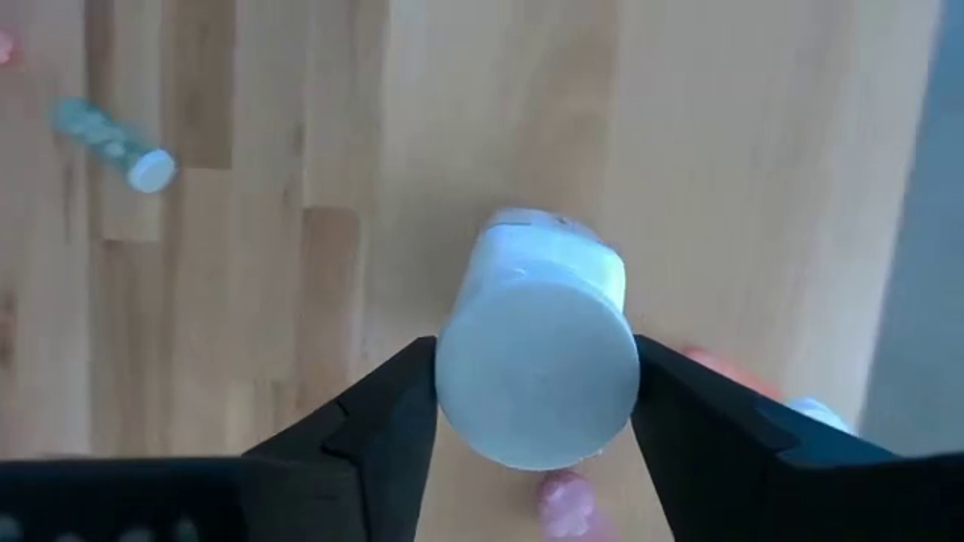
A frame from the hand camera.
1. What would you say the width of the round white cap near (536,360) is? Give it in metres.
Around 0.037 metres
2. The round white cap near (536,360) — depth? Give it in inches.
Around 3.5 inches
